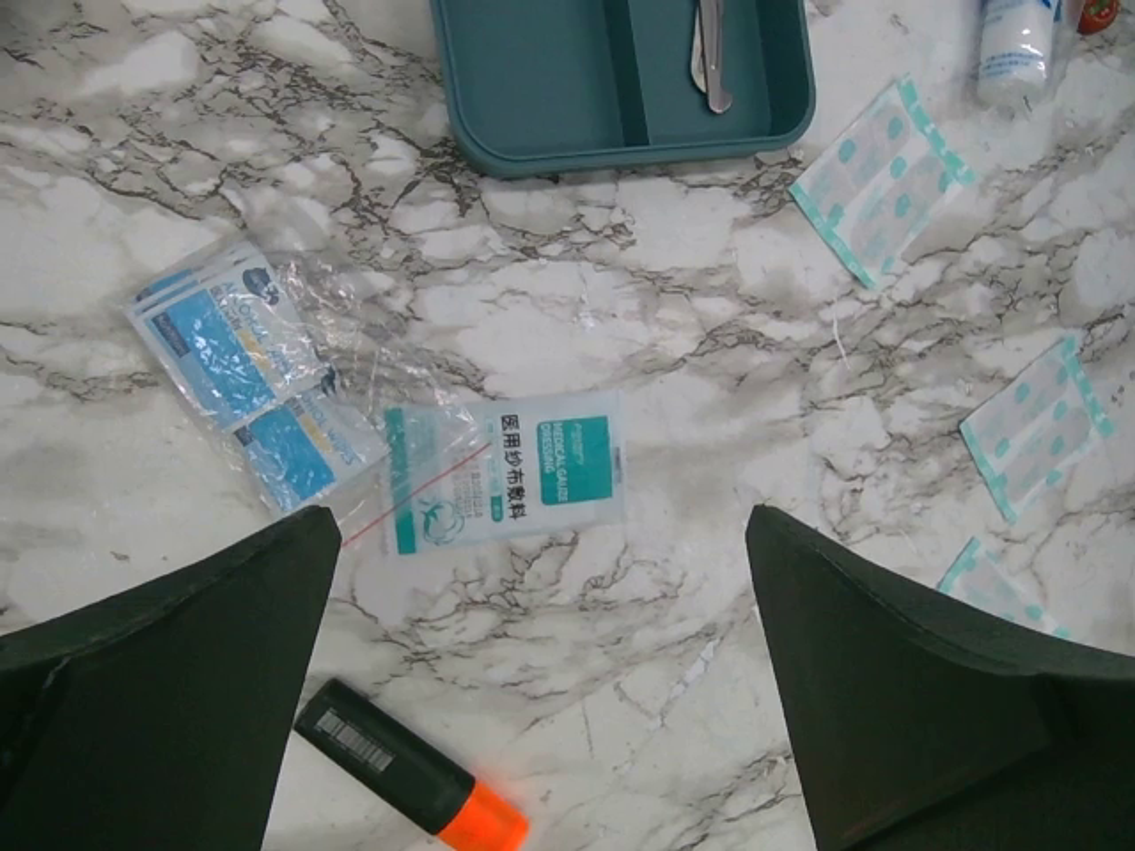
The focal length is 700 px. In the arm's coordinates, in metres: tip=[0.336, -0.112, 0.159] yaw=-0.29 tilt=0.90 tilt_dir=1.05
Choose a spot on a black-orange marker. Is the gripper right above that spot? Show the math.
Black-orange marker: pixel (410, 772)
Going straight down, the gripper lands at: (457, 478)
Offset right in the image ~ -0.020 m
Offset up in the image ~ -0.115 m
Image right, in the arm's axes = (cos(yaw), sin(yaw)) = (cos(-0.29), sin(-0.29)) = (0.958, -0.286)
Image up, in the arm's axes = (-sin(yaw), cos(yaw)) = (0.286, 0.958)
Move = offset right * image right + offset up * image up = -0.020 * (0.958, -0.286) + (-0.115) * (0.286, 0.958) = (-0.052, -0.104) m
New position = tip + move = (0.336, -0.112) + (-0.052, -0.104) = (0.284, -0.216) m
Length of the move = sqrt((-0.052)**2 + (-0.104)**2) = 0.116 m
Lined up (within 0.02 m)? 0.116 >= 0.02, so no
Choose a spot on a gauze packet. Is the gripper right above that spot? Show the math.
Gauze packet: pixel (508, 470)
Going straight down, the gripper lands at: (457, 478)
Offset right in the image ~ 0.021 m
Offset up in the image ~ 0.003 m
Image right, in the arm's axes = (cos(yaw), sin(yaw)) = (cos(-0.29), sin(-0.29)) = (0.958, -0.286)
Image up, in the arm's axes = (-sin(yaw), cos(yaw)) = (0.286, 0.958)
Move = offset right * image right + offset up * image up = 0.021 * (0.958, -0.286) + 0.003 * (0.286, 0.958) = (0.021, -0.003) m
New position = tip + move = (0.336, -0.112) + (0.021, -0.003) = (0.357, -0.115) m
Length of the move = sqrt(0.021**2 + (-0.003)**2) = 0.021 m
Lined up (within 0.02 m)? 0.021 >= 0.02, so no
